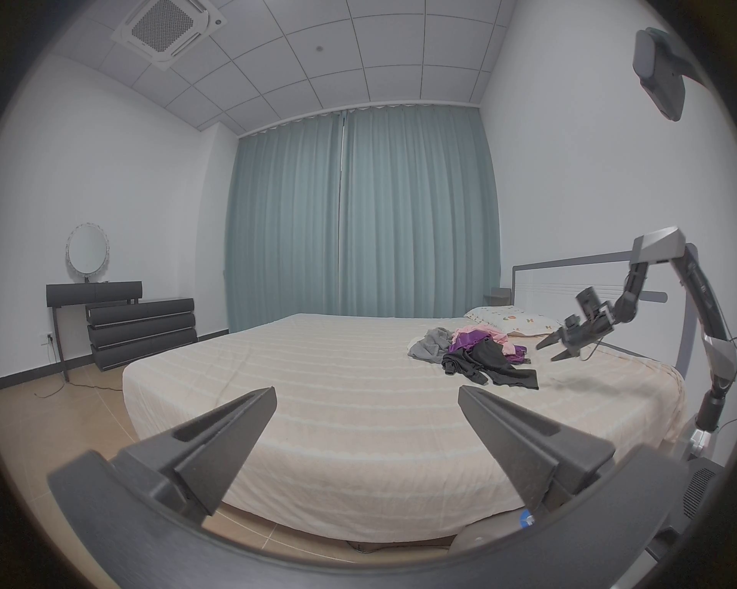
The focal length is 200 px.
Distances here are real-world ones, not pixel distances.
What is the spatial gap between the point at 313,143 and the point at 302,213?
92.6 centimetres

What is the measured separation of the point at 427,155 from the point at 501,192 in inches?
34.31

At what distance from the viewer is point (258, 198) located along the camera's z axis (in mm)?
2163

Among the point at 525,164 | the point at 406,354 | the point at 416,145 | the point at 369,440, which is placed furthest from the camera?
the point at 416,145

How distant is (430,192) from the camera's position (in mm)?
1871

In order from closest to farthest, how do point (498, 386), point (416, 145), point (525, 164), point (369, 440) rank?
1. point (369, 440)
2. point (498, 386)
3. point (525, 164)
4. point (416, 145)

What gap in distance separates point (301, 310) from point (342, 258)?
2.413 ft

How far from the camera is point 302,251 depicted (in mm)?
2108

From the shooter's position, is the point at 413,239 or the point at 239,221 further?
the point at 239,221

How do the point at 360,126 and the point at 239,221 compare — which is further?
the point at 239,221

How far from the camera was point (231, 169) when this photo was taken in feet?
7.150

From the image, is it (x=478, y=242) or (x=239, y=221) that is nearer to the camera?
(x=478, y=242)

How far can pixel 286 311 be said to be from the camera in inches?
85.91

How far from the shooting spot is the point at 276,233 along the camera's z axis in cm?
214.5

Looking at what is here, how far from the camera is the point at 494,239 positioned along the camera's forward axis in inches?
71.34

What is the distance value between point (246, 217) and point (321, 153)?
1.223 meters

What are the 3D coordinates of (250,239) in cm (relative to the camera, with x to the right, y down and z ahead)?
(-145.3, -68.5, 220.4)

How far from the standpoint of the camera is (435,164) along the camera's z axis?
1839 millimetres

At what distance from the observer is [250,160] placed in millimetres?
2166

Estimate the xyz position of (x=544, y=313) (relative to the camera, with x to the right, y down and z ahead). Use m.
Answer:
(1.189, 0.125, 1.063)

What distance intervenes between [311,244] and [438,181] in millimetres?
1515

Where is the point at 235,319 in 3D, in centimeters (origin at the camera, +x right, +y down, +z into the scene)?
(-175.1, 33.0, 231.6)

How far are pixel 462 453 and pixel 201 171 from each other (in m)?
3.247
